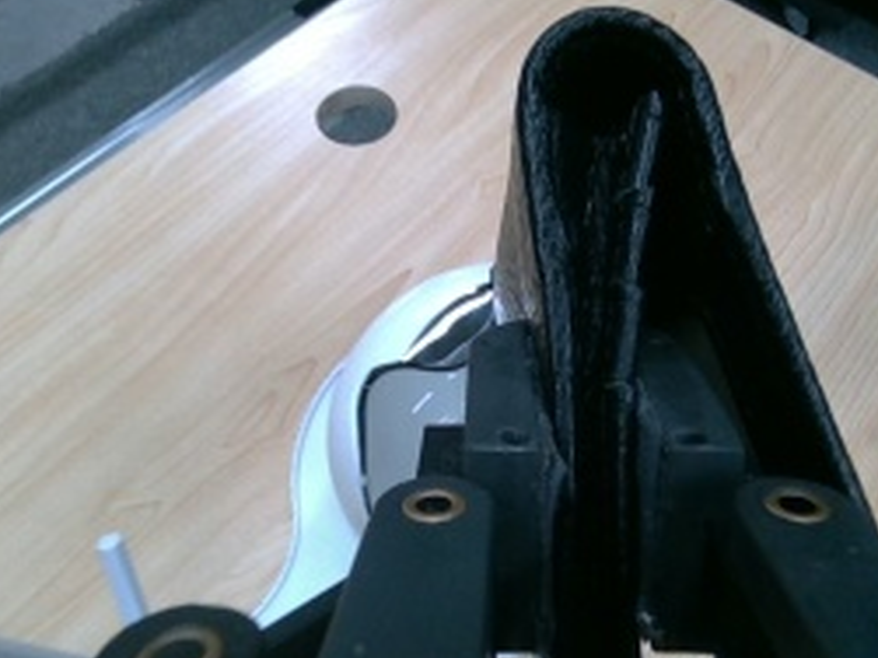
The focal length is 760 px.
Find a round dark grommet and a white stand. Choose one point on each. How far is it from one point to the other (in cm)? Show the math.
Round dark grommet: pixel (355, 117), depth: about 46.5 cm
White stand: pixel (355, 432), depth: about 26.0 cm
Difference in the image plane: about 17.3 cm
Depth difference = 46.5 - 26.0 = 20.5 cm
Straight-line distance = sqrt(difference in the image plane^2 + depth difference^2) = sqrt(17.3^2 + 20.5^2) = 26.8 cm
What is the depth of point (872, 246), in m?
0.433
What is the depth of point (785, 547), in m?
0.065
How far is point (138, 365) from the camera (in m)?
0.382
